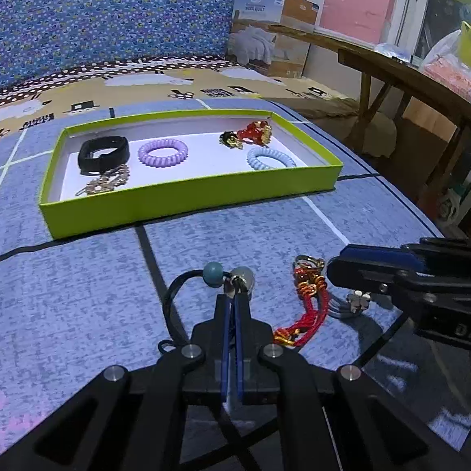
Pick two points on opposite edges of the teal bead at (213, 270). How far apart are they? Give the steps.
Actual span ≈ 1.6 cm
Edge pixels: (213, 261), (213, 287)
Apparent span = 287 - 261 = 26 px
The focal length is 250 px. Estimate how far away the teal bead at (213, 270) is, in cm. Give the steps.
Distance from the camera = focal length · actual span / apparent span = 250 · 1.6 / 26 = 15.4 cm
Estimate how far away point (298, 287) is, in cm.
16.0
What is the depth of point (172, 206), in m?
0.182
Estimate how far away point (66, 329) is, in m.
0.114
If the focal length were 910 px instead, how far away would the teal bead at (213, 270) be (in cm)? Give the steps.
Distance from the camera = focal length · actual span / apparent span = 910 · 1.6 / 26 = 56.0 cm
